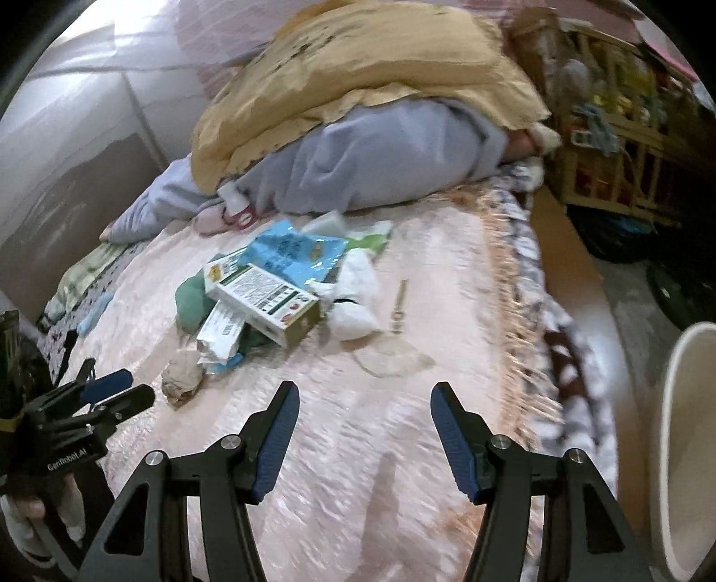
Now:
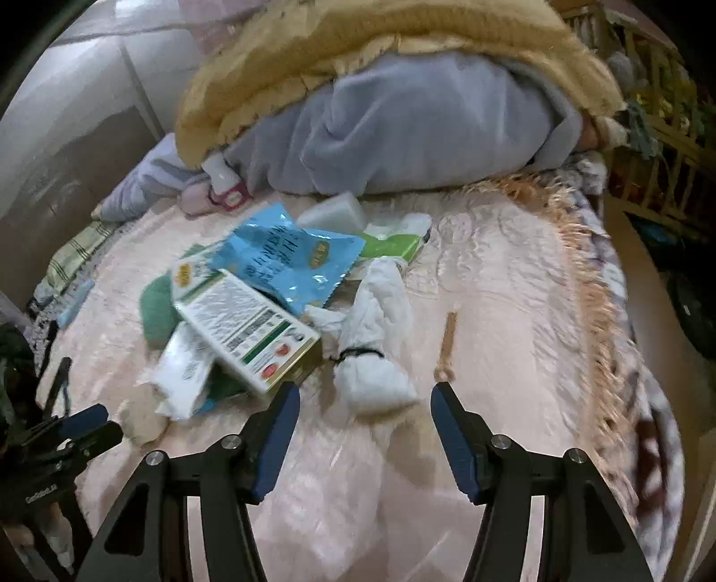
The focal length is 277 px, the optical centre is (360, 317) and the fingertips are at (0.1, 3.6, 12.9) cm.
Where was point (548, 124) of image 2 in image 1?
[477, 144]
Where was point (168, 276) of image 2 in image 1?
[199, 274]
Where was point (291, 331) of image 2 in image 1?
[299, 296]
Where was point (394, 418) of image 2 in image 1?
[367, 344]
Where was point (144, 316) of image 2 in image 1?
[179, 307]
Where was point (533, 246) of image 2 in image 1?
[461, 232]
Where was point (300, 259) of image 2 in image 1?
[303, 255]
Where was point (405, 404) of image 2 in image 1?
[373, 332]
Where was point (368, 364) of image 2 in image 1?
[348, 305]
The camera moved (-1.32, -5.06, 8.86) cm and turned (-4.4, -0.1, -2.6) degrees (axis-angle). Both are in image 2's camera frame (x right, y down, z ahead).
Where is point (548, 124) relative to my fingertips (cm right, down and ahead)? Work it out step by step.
In image 1: (477, 144)
Lens distortion: too large to triangulate
Depth by eye ~ 14.9 cm
Right of the camera ~ 15.9 cm
Down from the camera ~ -16.4 cm
From the fingertips = (right, down, depth) - fingertips = (15.9, -16.4, 14.9) - (0.1, 3.6, 12.9) = (15.8, -20.0, 2.0) cm
Between the fingers? no
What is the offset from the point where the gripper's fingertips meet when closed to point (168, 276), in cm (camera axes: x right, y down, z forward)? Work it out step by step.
In image 1: (199, 274)
Lens distortion: too large to triangulate
Depth by eye ~ 25.8 cm
Right of the camera ~ -22.0 cm
Down from the camera ~ -4.8 cm
From the fingertips = (right, down, depth) - fingertips = (-22.0, -4.8, 25.8) - (0.1, 3.6, 12.9) = (-22.1, -8.4, 12.9) cm
Between the fingers? no
